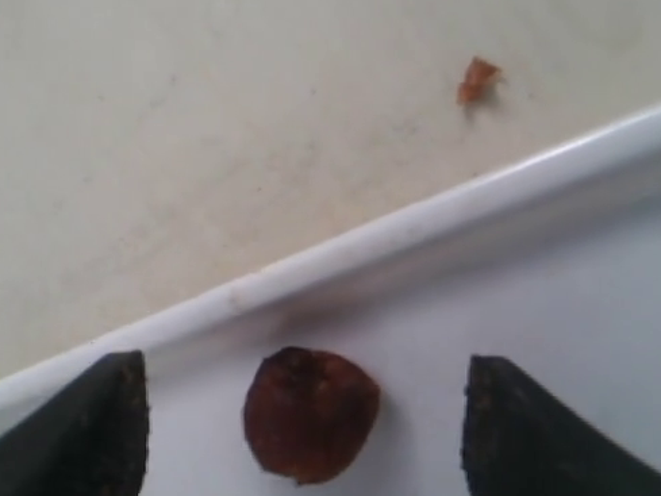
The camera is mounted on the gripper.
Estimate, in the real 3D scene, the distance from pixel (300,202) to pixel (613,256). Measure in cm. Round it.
Approx. 6 cm.
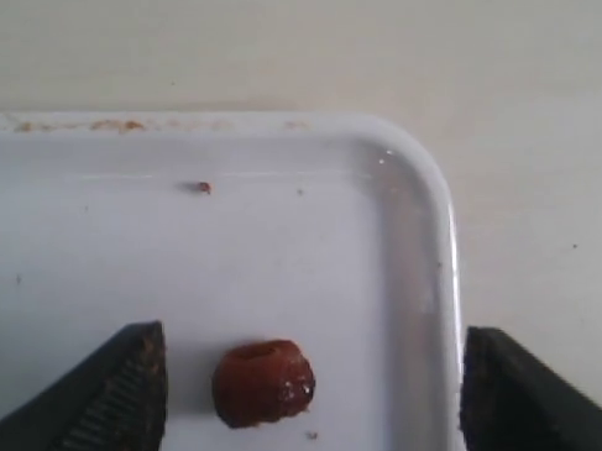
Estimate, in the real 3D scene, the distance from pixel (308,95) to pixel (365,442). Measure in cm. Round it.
Approx. 10 cm.
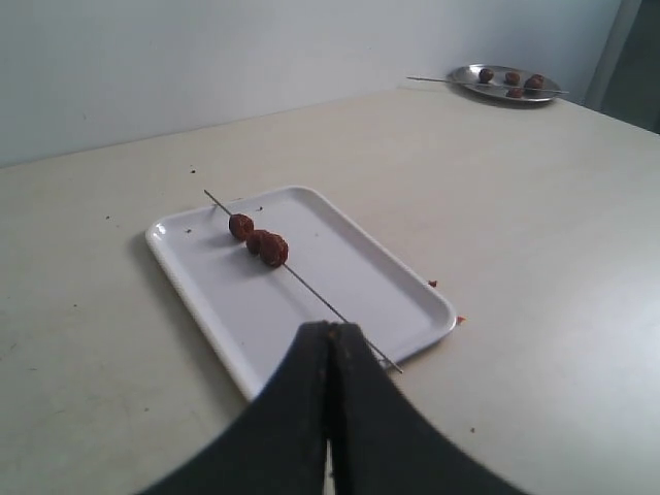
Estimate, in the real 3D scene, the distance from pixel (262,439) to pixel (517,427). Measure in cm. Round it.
Approx. 34 cm.
